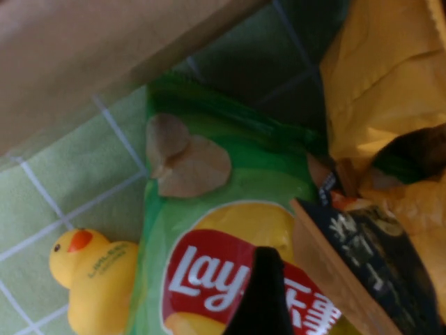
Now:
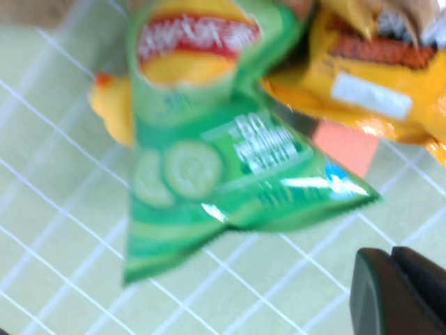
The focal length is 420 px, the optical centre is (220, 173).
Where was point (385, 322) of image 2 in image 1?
on the gripper
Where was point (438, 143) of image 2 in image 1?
out of view
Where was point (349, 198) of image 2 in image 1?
out of view
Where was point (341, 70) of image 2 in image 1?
out of view
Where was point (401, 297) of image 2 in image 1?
on the gripper
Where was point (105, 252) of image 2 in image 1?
out of view
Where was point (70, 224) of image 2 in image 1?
out of view
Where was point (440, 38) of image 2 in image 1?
out of view
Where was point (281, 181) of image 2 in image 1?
out of view
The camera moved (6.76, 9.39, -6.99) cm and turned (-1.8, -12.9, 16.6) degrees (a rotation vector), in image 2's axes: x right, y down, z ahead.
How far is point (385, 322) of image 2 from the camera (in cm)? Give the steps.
In image 1: it moves with the camera, so can't triangulate
Estimated depth: about 7.5 cm
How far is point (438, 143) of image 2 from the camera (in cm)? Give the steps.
In image 1: out of view, so can't triangulate
Estimated depth: about 23.3 cm
